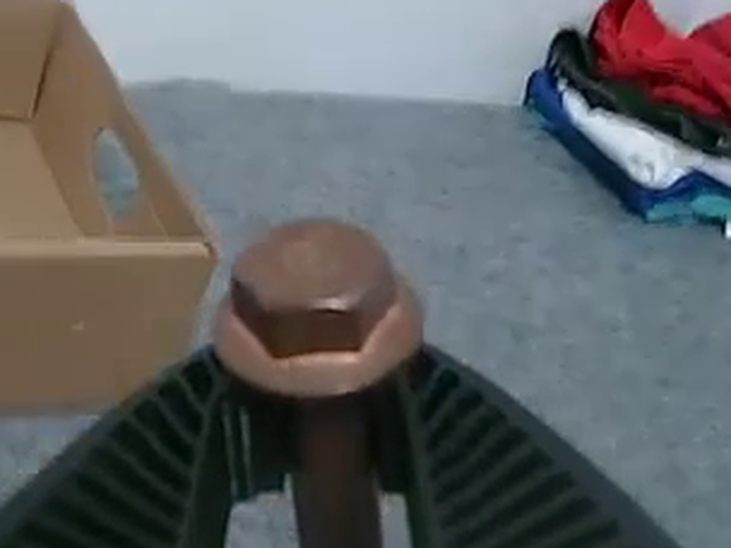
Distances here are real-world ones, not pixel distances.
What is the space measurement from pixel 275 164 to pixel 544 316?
15.7 cm

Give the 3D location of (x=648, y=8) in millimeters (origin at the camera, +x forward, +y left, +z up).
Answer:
(775, -206, 193)

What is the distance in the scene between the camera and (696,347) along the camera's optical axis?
56.3cm

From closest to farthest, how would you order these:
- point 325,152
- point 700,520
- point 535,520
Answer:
point 535,520 → point 700,520 → point 325,152

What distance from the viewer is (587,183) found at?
2.258 feet

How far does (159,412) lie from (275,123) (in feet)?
1.624

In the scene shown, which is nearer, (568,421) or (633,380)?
(568,421)

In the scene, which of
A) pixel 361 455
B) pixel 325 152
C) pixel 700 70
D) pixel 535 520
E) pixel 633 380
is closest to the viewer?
pixel 535 520

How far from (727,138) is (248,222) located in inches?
13.93

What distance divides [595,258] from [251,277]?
1.657 ft

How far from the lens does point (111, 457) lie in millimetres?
109

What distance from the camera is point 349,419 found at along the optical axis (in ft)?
0.391

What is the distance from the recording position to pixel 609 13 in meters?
0.770

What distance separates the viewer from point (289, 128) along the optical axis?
0.600m

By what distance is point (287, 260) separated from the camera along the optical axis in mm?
123

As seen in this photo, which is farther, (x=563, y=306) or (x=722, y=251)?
(x=722, y=251)

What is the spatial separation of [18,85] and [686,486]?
0.339 m

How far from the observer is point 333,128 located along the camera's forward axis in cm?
62.0

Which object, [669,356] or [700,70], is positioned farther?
[700,70]

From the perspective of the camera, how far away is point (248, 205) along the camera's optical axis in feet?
1.694

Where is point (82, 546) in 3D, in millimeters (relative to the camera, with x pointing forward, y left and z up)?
(99, 25, -24)

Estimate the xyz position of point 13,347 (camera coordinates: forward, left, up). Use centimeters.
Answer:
(33.9, 10.8, -2.2)

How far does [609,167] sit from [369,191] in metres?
0.204
